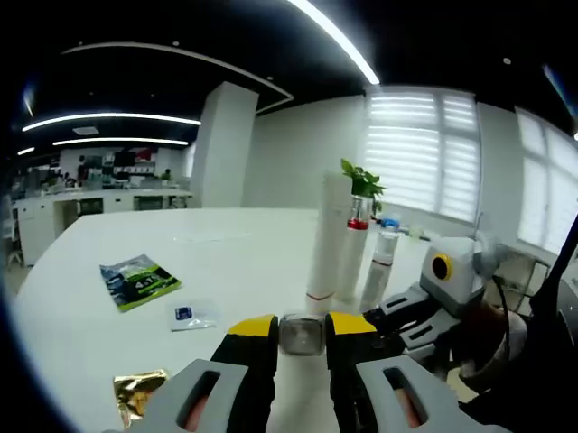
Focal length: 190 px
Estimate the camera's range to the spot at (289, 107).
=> 3198 millimeters
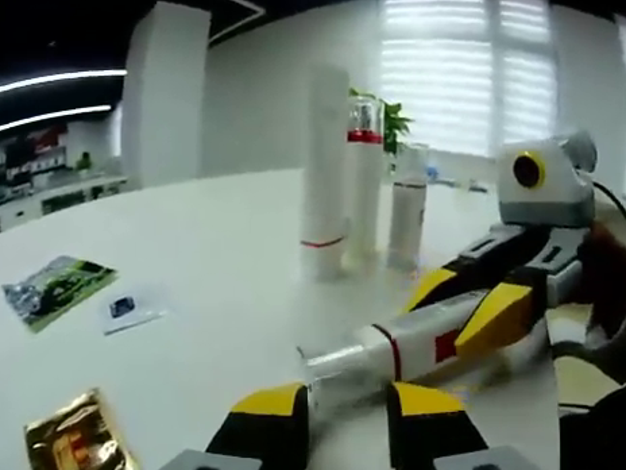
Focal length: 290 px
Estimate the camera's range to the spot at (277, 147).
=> 3107 millimeters
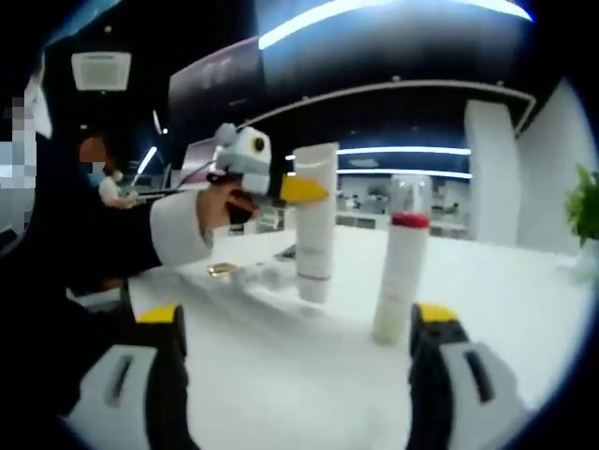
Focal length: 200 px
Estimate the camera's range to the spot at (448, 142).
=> 3105 millimeters
